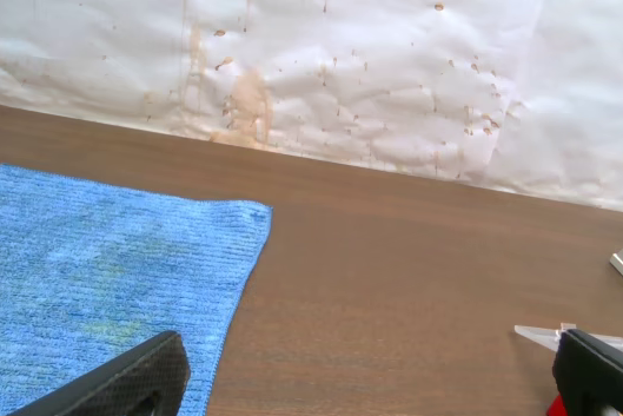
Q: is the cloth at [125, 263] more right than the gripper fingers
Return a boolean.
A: false
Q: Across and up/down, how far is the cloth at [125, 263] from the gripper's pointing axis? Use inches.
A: It's 8.6in left and 4.4in down.
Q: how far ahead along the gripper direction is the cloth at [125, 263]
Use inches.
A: Looks like 7.6in.
